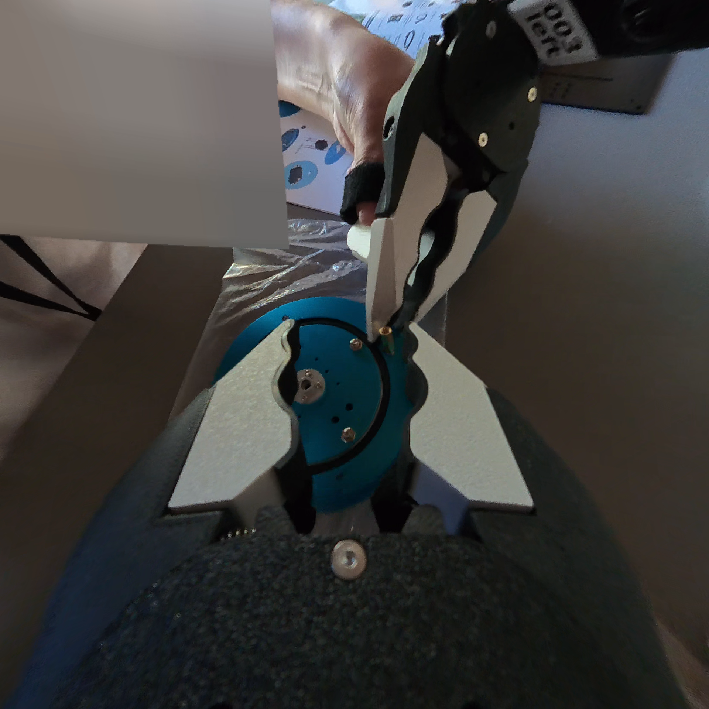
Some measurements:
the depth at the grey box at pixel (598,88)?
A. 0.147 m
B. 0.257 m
B.
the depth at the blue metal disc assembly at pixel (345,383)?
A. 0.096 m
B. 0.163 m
B.
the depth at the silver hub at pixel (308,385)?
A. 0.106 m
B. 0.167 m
B.
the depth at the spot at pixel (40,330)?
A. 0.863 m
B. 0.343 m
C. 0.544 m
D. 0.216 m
D.
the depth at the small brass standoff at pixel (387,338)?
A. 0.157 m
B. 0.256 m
A.
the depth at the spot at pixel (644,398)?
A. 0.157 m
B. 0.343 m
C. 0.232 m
A.
